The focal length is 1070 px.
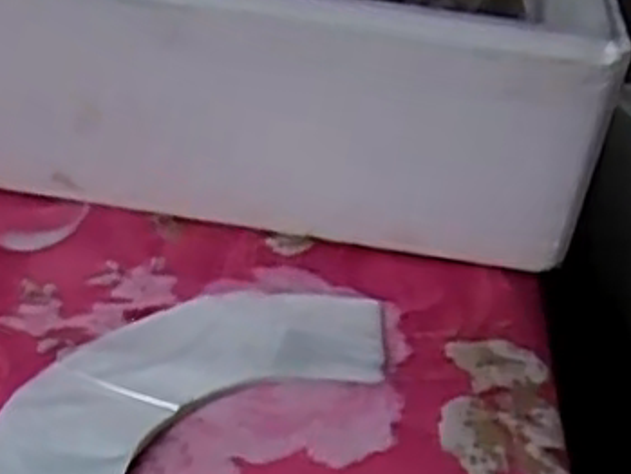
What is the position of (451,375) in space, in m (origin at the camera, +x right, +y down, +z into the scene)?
(0.069, 0.070, 0.558)

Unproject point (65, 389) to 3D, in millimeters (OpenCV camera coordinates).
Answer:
(-120, 73, 512)

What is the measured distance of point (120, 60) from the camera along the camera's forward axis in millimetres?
547

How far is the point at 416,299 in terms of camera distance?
1.971ft

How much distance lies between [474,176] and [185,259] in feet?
0.550

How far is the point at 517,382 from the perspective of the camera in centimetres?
56.5

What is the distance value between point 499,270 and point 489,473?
0.148 m

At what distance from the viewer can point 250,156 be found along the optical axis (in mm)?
591

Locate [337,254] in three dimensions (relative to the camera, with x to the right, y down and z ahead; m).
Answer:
(0.012, 0.010, 0.629)

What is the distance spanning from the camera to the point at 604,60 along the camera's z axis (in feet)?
1.814

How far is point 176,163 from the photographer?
1.962 feet

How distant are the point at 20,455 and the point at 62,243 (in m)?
0.158

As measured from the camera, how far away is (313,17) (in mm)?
543

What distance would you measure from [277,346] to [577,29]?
0.719 ft

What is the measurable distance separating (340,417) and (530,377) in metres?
0.110

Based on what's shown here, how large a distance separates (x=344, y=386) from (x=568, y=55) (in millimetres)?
200

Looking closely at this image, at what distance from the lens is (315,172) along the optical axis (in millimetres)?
597

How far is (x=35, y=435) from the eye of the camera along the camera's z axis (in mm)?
488
